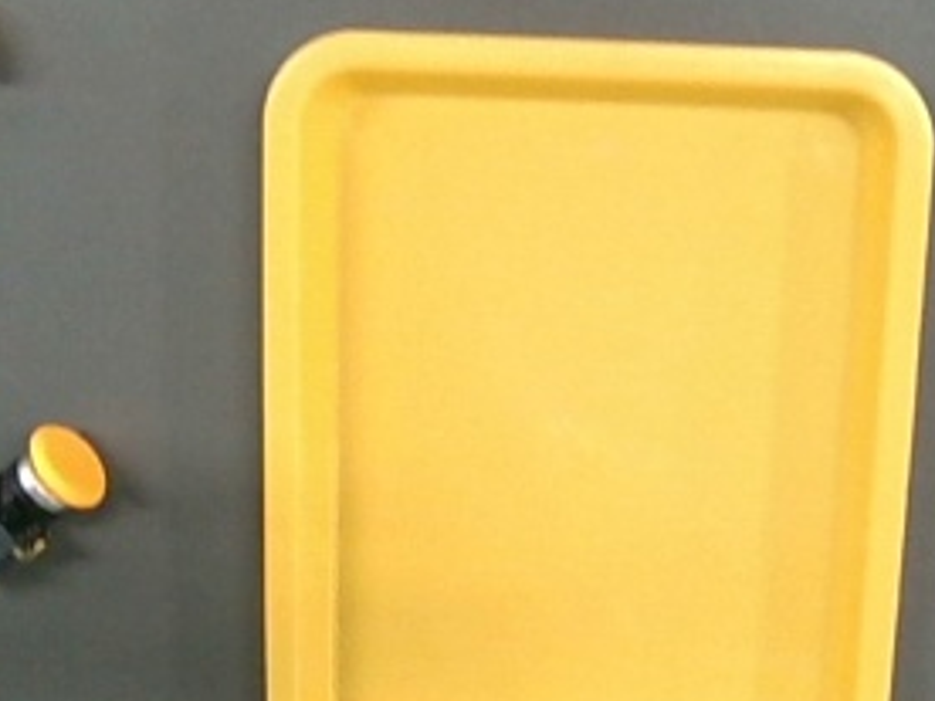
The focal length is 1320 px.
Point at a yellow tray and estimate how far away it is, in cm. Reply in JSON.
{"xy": [597, 289], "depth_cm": 55.5}
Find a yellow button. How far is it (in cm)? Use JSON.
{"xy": [62, 458], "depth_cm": 55.1}
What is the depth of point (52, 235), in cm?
55.8
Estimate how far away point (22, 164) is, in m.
0.553
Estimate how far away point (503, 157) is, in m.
0.546
